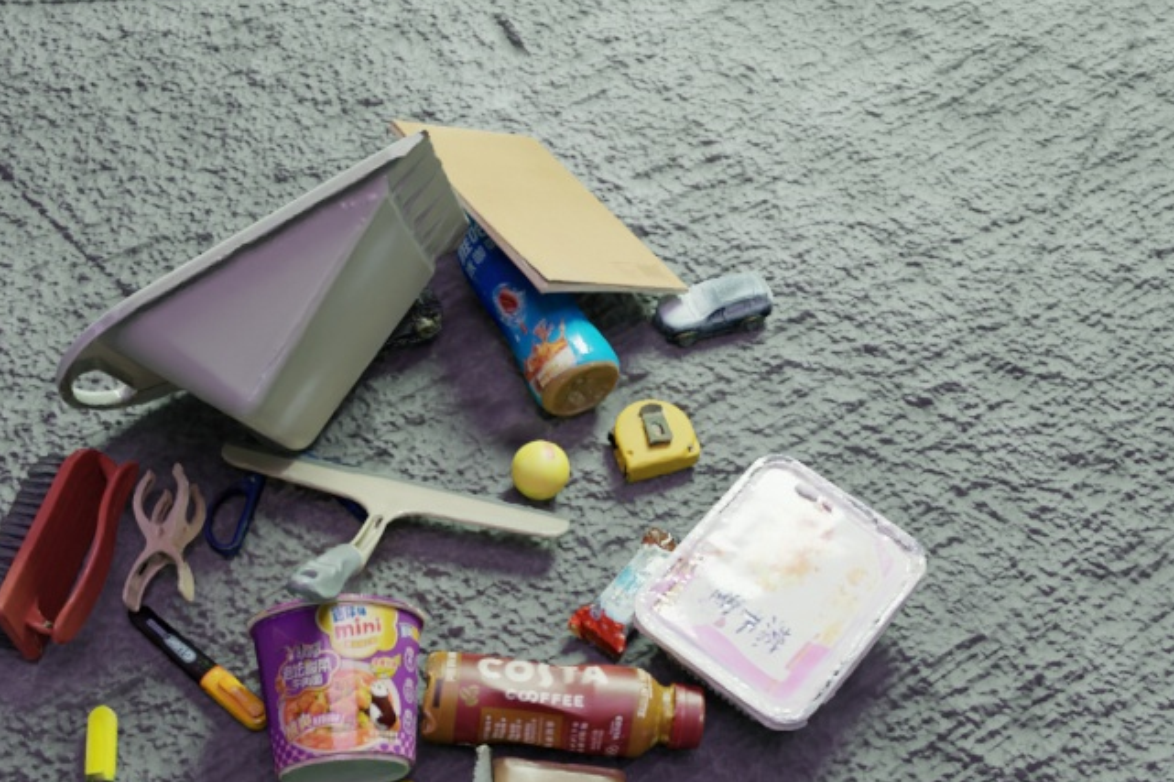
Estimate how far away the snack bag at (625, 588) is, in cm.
112.3
